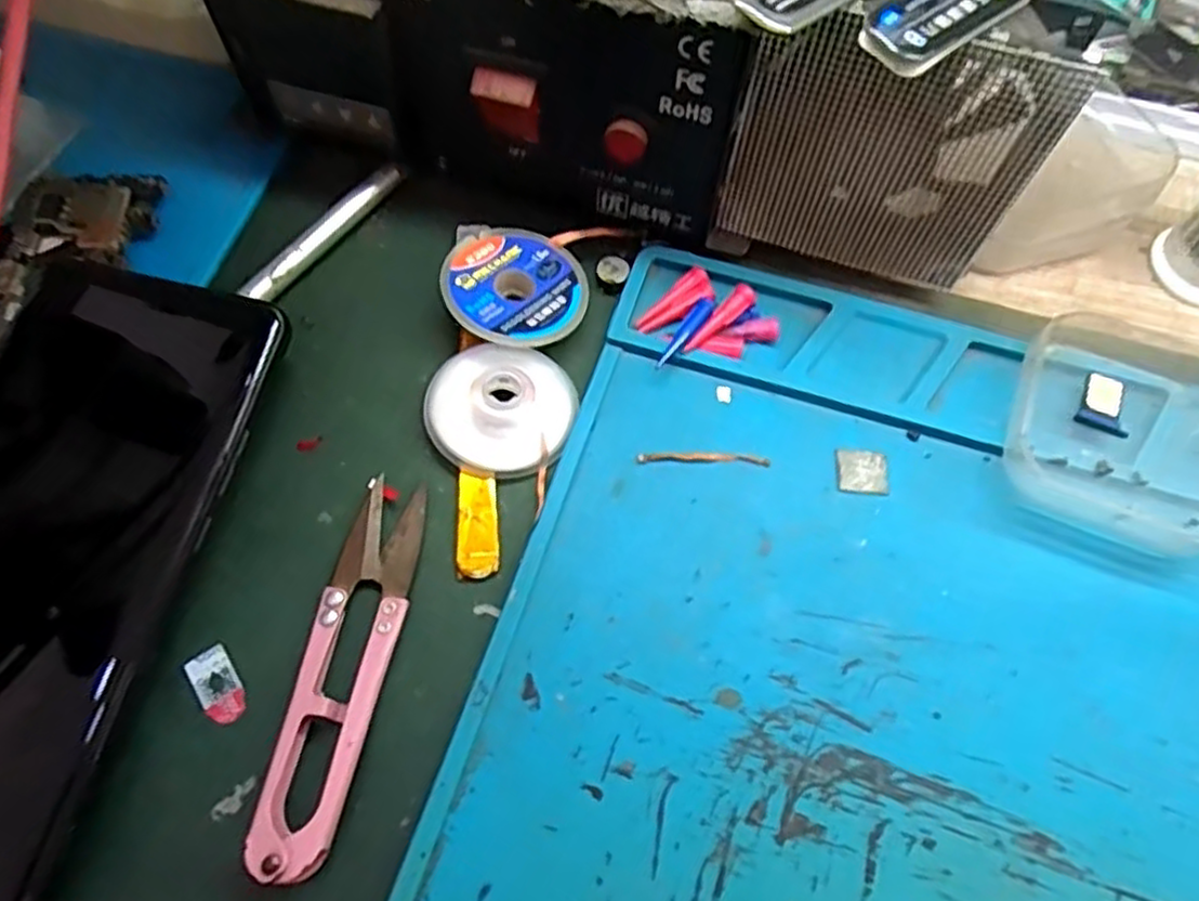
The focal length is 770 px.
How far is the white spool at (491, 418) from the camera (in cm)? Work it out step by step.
Edges: (422, 410), (577, 410)
Real size ~ 4.6 cm
Size in the image = 577 - 422 = 155 px
Depth = focal length * real size / size in the image = 770 * 4.6 / 155 = 22.9 cm
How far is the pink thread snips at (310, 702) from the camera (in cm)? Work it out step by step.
Edges: (383, 480), (258, 884)
Real size ~ 10.9 cm
Size in the image = sqrt((383 - 258)**2 + (884 - 480)**2) = 423 px
Depth = focal length * real size / size in the image = 770 * 10.9 / 423 = 19.8 cm
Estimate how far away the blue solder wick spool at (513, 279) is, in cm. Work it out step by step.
Edges: (439, 286), (588, 286)
Real size ~ 4.7 cm
Size in the image = 588 - 439 = 149 px
Depth = focal length * real size / size in the image = 770 * 4.7 / 149 = 24.3 cm
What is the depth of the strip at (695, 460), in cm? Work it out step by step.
Edges: (636, 457), (769, 461)
Real size ~ 3.9 cm
Size in the image = sqrt((769 - 636)**2 + (461 - 457)**2) = 133 px
Depth = focal length * real size / size in the image = 770 * 3.9 / 133 = 22.6 cm
